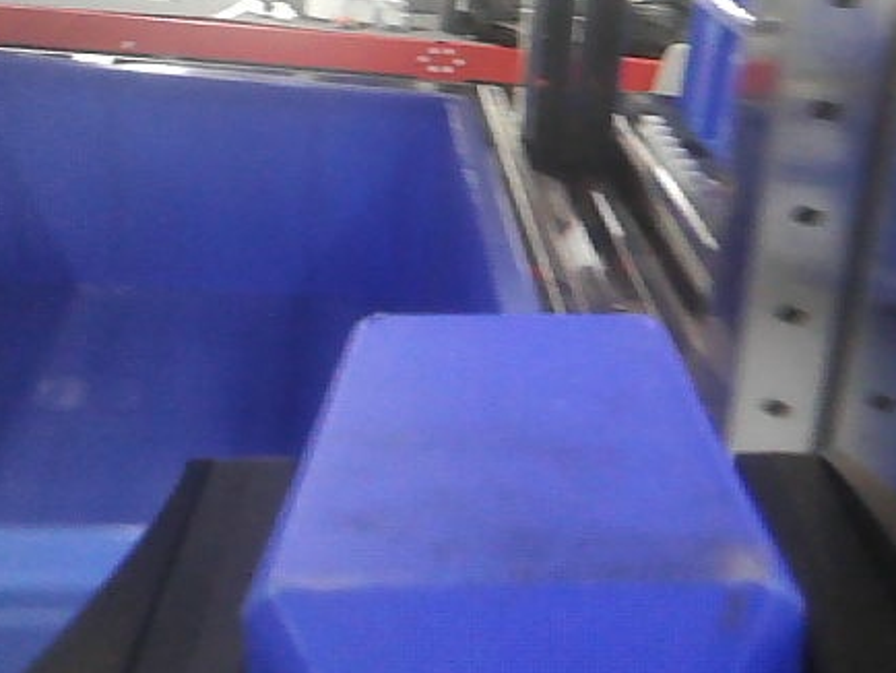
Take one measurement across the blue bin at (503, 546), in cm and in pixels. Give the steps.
Actual size ~ 3.6 cm
Edge pixels: (271, 546), (773, 546)
Size in pixels = 773 - 271 = 502 px
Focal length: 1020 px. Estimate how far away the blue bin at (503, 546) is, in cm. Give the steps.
Depth = focal length * actual size / size in pixels = 1020 * 3.6 / 502 = 7.3 cm
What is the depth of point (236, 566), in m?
0.089
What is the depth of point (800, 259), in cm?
49.9
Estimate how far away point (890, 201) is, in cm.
48.5
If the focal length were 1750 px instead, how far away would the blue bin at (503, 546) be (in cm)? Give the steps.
Depth = focal length * actual size / size in pixels = 1750 * 3.6 / 502 = 12.5 cm
